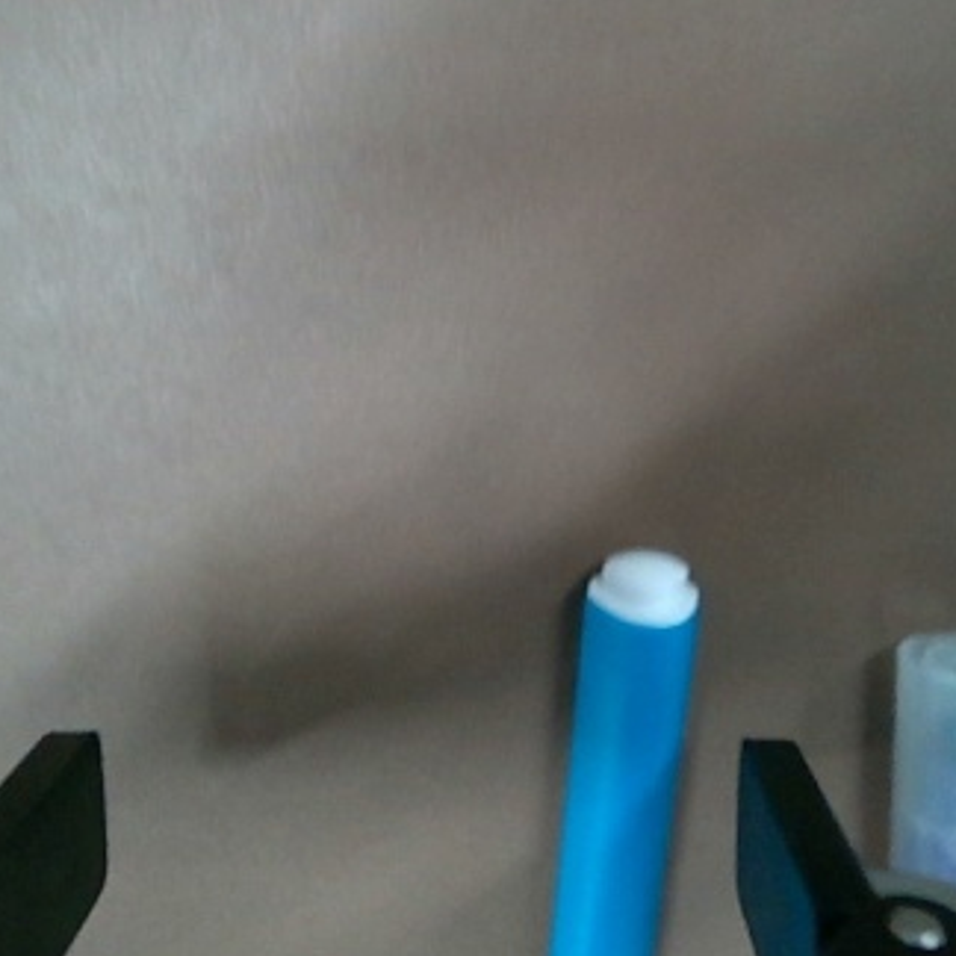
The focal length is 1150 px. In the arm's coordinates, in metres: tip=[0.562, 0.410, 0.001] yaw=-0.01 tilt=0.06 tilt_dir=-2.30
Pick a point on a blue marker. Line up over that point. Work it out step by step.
Blue marker: at (618, 809)
Spot straight below the gripper: (439, 739)
Offset right in the image ≈ 0.026 m
Offset up in the image ≈ -0.004 m
Image right, in the arm's axes = (cos(yaw), sin(yaw)) = (cos(-0.01), sin(-0.01)) = (1.000, -0.010)
Image up, in the arm's axes = (-sin(yaw), cos(yaw)) = (0.010, 1.000)
Move = offset right × image right + offset up × image up = 0.026 × (1.000, -0.010) + (-0.004) × (0.010, 1.000) = (0.026, -0.004) m
New position = tip + move = (0.562, 0.410) + (0.026, -0.004) = (0.588, 0.406) m
Distance to move = √(0.026² + (-0.004)²) = 0.026 m
Already lined up (within 0.02 m)? 0.026 ≥ 0.02, so no
